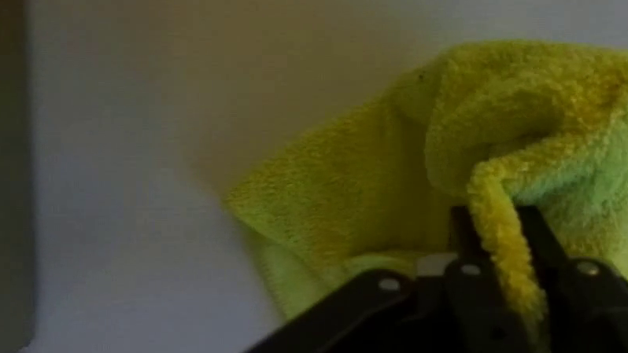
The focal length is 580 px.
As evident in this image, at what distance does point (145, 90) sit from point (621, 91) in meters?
0.232

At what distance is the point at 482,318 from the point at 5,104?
11.30 inches

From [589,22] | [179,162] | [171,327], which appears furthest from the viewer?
[171,327]

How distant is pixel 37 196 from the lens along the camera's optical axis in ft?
1.141

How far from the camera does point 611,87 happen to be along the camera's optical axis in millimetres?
151

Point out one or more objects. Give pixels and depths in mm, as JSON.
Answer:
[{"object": "towel", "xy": [341, 186], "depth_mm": 272}]

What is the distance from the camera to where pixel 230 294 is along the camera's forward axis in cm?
34.2

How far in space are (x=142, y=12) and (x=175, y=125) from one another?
0.057 metres

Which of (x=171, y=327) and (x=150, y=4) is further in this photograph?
(x=171, y=327)

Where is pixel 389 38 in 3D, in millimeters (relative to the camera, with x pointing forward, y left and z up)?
(263, -35, 64)

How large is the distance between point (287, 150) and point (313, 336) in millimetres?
180

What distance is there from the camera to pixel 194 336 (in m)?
0.360

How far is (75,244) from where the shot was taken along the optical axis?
355 mm

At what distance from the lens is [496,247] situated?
13.3 centimetres

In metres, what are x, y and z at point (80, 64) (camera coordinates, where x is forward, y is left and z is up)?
(0.310, 0.116, 0.057)

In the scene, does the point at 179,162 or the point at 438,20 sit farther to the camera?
the point at 179,162

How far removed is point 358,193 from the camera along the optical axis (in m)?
0.269

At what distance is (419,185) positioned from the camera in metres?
0.260
